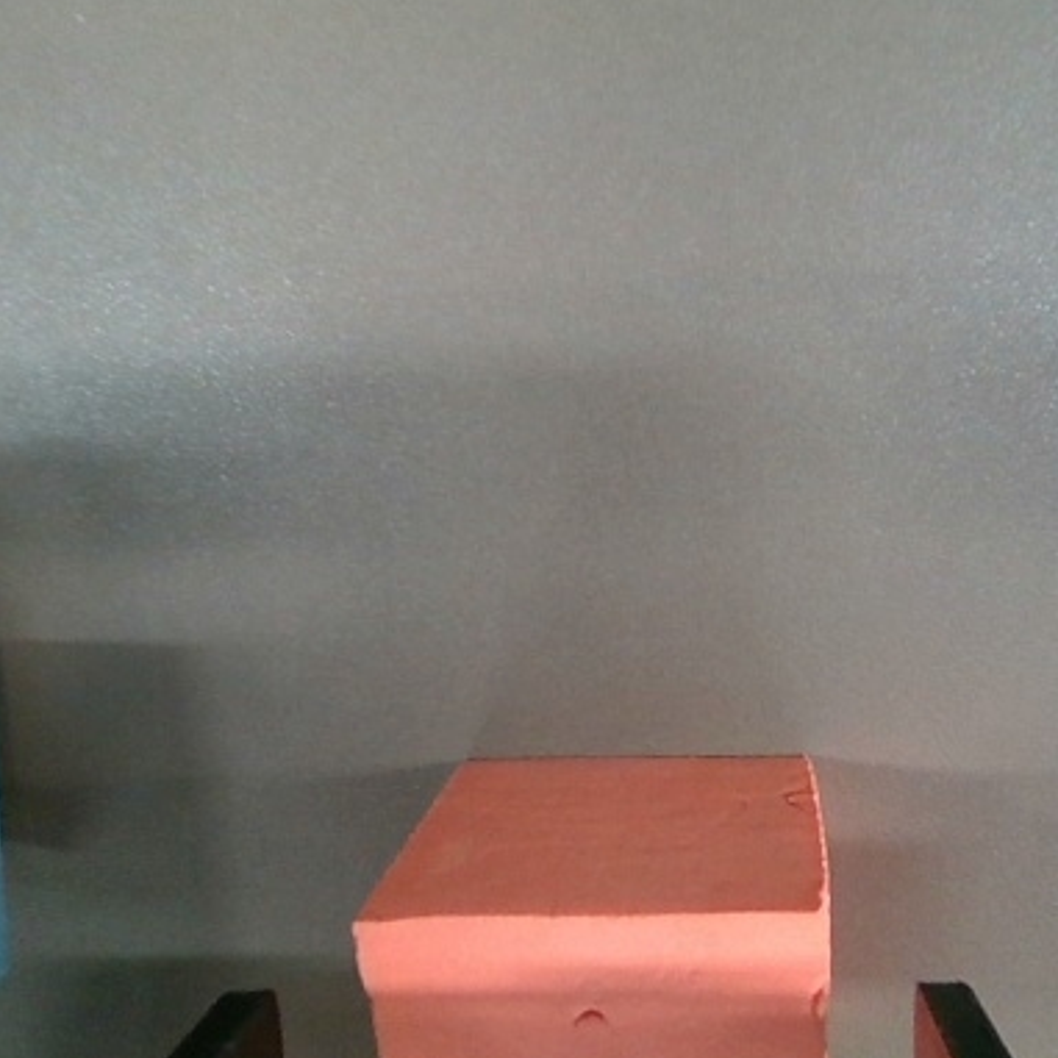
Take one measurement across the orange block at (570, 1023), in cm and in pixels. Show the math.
True size ≈ 5.6 cm
Opposite edges: (377, 1031), (823, 1013)
Size in pixels = √((823 - 377)² + (1031 - 1013)²) = 446 px
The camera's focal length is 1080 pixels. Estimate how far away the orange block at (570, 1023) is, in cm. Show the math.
Distance = focal length × true size / size in pixels = 1080 × 5.6 / 446 = 13.6 cm
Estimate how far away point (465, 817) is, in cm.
16.4
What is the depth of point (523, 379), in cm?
17.5
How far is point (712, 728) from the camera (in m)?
0.186
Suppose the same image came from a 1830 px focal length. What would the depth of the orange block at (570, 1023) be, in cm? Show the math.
Distance = focal length × true size / size in pixels = 1830 × 5.6 / 446 = 23.0 cm
